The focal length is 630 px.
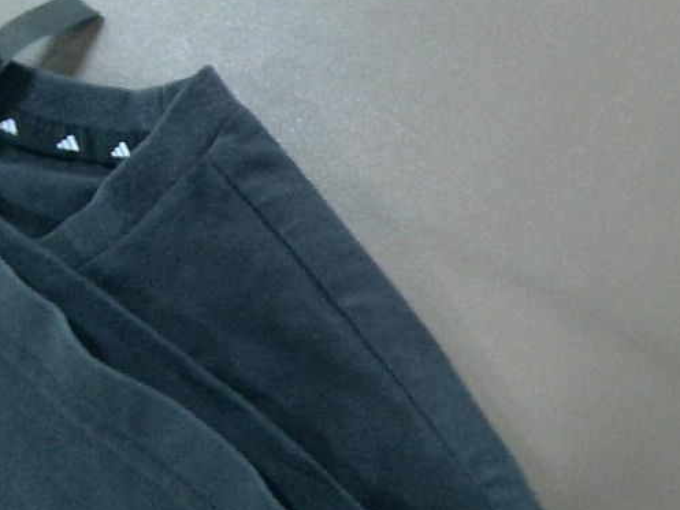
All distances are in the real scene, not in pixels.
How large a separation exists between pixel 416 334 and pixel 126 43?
0.424 feet

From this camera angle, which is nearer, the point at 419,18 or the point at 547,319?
the point at 547,319

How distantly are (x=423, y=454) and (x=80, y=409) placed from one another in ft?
0.30

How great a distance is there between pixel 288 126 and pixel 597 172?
0.09 metres

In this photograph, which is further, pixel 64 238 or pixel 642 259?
pixel 64 238

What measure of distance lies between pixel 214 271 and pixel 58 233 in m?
0.05

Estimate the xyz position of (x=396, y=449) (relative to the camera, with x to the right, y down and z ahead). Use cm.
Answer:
(1.4, 4.8, 15.3)

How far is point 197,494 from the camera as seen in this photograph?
0.16 meters

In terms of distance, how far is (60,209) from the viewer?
18.7cm

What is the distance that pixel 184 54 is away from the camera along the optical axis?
0.644 ft

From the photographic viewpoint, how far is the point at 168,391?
16.9 cm

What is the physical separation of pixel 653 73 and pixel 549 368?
0.08 metres

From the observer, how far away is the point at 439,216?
169mm

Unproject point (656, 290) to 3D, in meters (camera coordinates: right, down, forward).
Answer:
(0.079, 0.009, 0.154)

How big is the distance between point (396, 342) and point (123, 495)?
0.08m

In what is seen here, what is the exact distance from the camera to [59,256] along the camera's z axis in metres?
0.18

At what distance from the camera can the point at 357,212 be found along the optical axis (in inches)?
6.86

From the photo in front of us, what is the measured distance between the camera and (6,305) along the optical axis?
180 mm

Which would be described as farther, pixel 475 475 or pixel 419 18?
pixel 419 18

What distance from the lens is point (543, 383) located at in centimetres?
15.5

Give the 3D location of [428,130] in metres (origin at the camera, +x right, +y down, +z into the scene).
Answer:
(0.025, -0.035, 0.175)
